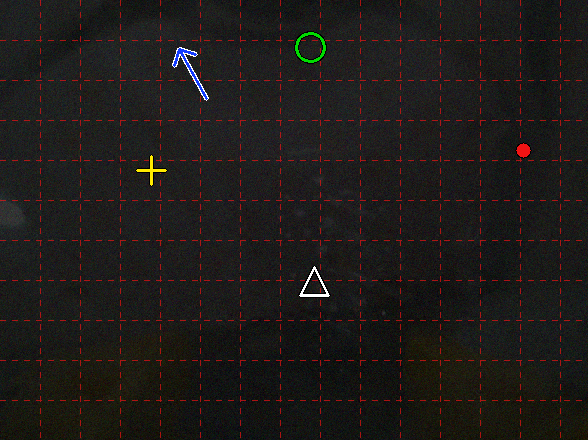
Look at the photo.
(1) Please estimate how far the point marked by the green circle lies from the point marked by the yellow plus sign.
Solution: 285 mm
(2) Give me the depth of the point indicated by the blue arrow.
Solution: 445 mm
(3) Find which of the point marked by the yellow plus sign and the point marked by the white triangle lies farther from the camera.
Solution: The point marked by the white triangle
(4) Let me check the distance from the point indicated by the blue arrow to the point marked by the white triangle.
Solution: 423 mm
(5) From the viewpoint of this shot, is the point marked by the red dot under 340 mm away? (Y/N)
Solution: N
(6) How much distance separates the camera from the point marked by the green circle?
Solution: 449 mm
